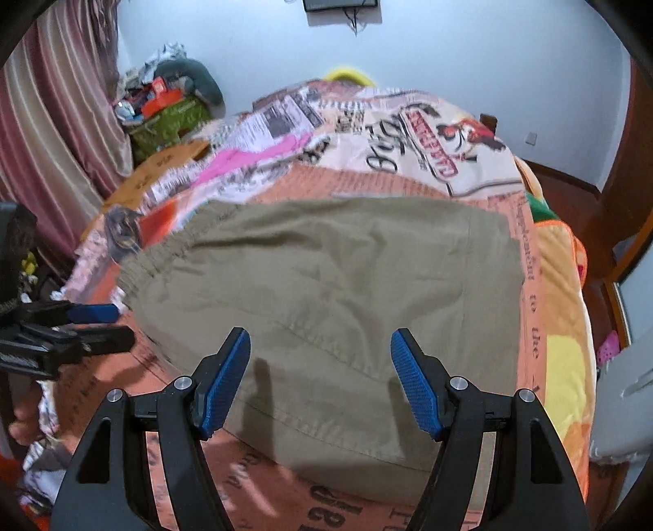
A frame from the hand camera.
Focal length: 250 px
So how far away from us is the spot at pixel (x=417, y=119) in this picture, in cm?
47.6 centimeters

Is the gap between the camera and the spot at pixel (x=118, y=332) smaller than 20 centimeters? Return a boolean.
true

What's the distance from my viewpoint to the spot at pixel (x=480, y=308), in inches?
7.8 inches

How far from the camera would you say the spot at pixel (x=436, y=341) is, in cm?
17.6 centimeters

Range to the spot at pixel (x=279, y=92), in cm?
68.4 centimeters

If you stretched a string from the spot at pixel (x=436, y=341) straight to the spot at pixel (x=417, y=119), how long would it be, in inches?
20.6 inches

